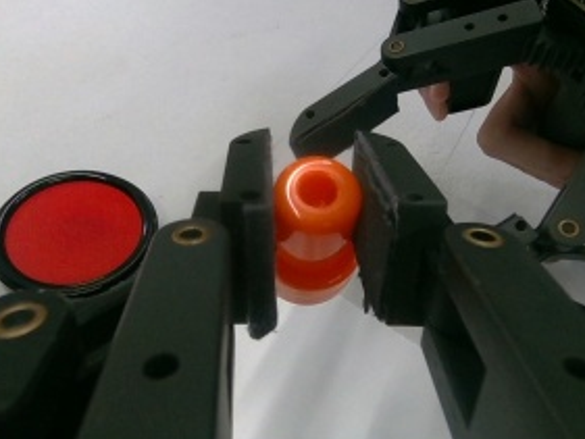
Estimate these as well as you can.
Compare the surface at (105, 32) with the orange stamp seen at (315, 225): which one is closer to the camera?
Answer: The orange stamp seen at (315, 225), by the look of it.
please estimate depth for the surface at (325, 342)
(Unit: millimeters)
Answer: 198 mm.
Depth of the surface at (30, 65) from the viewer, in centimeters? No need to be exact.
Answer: Roughly 27 cm from the viewpoint.
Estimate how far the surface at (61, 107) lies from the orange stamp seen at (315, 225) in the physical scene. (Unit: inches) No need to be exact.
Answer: It comes to 8 in.
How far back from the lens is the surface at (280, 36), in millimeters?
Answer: It's 344 mm away.
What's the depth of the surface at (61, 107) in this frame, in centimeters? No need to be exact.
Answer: 25 cm.
